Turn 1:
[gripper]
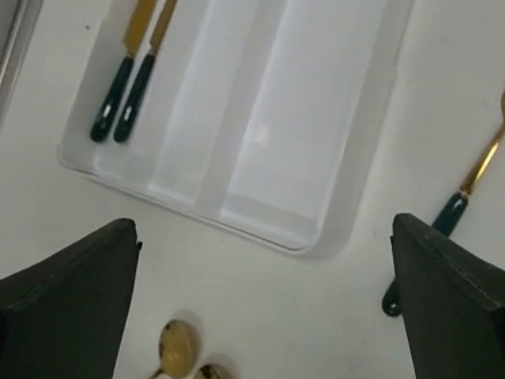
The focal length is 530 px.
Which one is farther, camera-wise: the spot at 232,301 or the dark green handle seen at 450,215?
the spot at 232,301
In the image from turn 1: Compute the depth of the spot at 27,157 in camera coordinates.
56.1 cm
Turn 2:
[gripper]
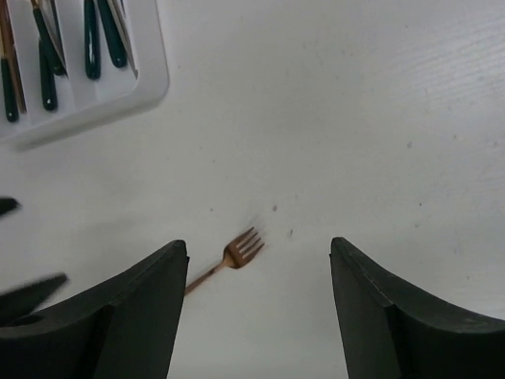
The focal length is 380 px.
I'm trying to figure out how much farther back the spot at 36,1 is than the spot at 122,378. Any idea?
38.0 cm
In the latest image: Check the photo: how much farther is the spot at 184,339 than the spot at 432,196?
13.0 cm
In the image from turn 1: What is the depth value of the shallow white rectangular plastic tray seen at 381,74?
33.1 cm
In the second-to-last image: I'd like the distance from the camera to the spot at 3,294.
9.5 cm
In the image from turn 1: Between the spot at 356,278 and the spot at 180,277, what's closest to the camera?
the spot at 356,278
